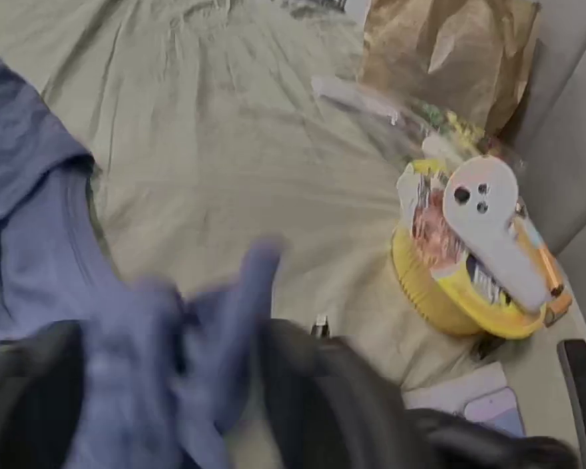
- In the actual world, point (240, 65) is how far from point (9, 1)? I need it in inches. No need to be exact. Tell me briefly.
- About 15 in, straight-line.
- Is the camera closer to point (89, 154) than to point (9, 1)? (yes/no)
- Yes.
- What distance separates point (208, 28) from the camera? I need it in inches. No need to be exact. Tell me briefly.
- Estimated at 21 in.
